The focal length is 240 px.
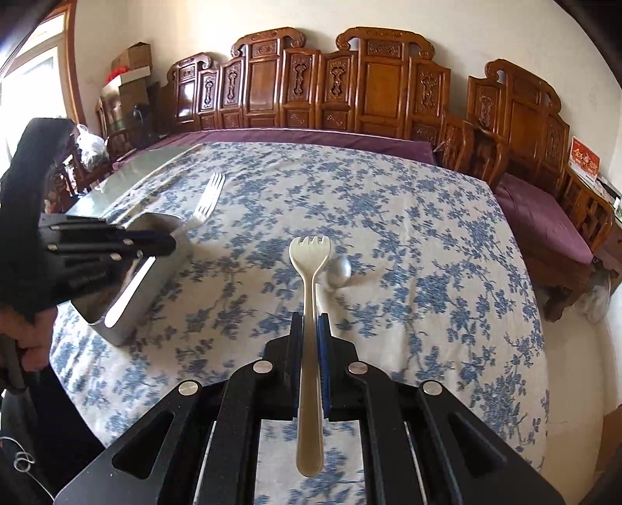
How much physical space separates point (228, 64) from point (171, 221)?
1.515 metres

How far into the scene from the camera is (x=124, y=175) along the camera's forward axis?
66.8 cm

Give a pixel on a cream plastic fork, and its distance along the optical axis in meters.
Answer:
(310, 272), 0.155 meters

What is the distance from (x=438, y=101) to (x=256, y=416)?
1.358 meters

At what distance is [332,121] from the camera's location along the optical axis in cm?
114.3

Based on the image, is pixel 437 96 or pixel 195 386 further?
pixel 437 96

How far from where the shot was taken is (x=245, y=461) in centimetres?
4.1

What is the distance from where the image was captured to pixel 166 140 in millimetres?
1408

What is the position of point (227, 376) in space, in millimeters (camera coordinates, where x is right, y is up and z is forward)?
(-83, -116, 214)

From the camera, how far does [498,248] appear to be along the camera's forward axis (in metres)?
0.333

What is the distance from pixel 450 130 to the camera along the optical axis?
73.1 centimetres

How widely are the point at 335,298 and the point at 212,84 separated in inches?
69.10

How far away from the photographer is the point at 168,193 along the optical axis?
1.614 ft

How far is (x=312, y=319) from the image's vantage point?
0.426 feet

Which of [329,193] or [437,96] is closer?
[329,193]

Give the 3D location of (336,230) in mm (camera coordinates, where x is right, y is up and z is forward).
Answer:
(41, 50, 367)

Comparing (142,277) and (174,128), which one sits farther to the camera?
(174,128)

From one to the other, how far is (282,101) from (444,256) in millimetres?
1313
